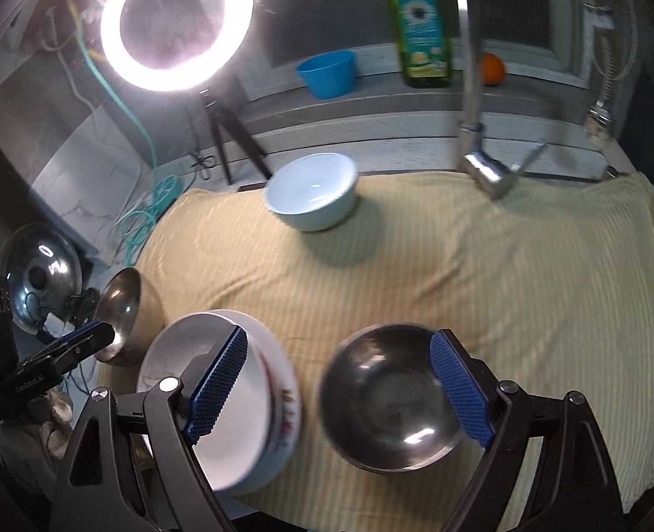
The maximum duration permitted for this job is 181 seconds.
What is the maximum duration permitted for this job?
The maximum permitted duration is 181 seconds.
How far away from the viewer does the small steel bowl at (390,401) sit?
~198mm.
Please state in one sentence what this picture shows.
The picture shows two black grippers with blue pads above a cloth-covered surface on which metal bowls, white plates and a pale bowl are set out near a tap.
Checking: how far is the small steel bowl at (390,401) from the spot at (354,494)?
~97mm.
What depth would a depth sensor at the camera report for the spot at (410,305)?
~244mm.
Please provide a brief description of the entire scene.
A pale yellow striped cloth covers a work surface holding a pale bowl, stacked white plates and metal bowls, with two black grippers with blue pads reaching in from the lower part of the view. Behind the cloth are a metal tap, a lit ring light on a stand, and a ledge holding a blue bowl, a green bottle and an orange round object. A metal lid with a dark knob and some cables are visible on the left.
